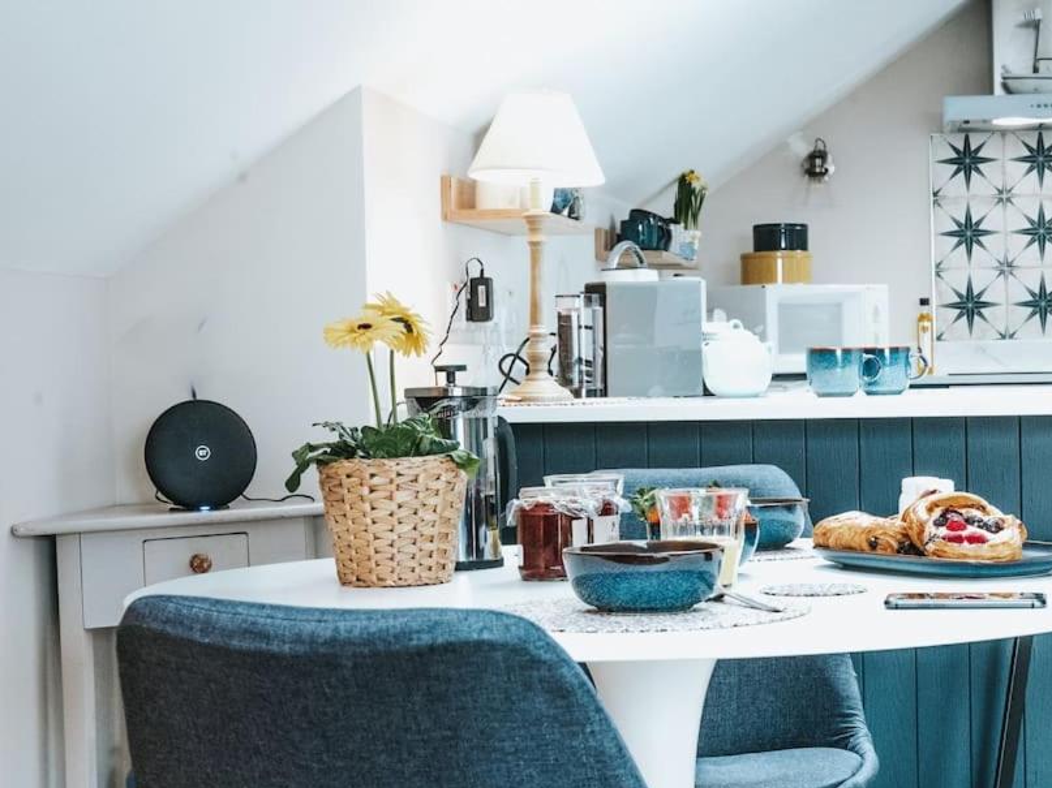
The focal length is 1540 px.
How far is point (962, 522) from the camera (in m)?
1.722
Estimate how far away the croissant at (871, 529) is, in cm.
180.1
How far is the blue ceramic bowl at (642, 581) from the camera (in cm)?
147.9
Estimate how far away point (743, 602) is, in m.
1.528
